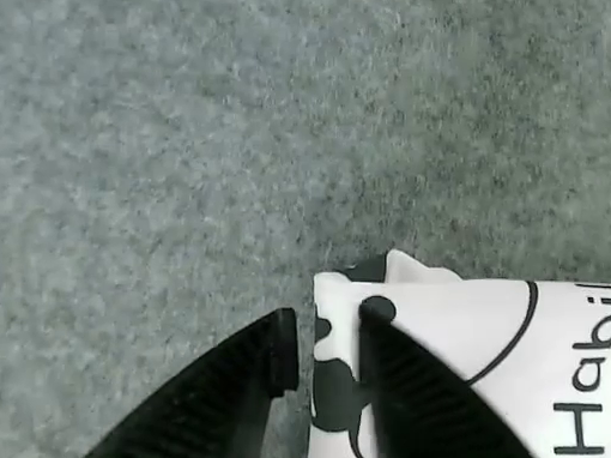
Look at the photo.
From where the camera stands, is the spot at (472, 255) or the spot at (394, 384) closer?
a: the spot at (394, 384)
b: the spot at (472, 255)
a
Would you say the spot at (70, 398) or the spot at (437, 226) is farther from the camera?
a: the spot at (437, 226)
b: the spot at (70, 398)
a
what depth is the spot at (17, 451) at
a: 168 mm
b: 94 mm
a
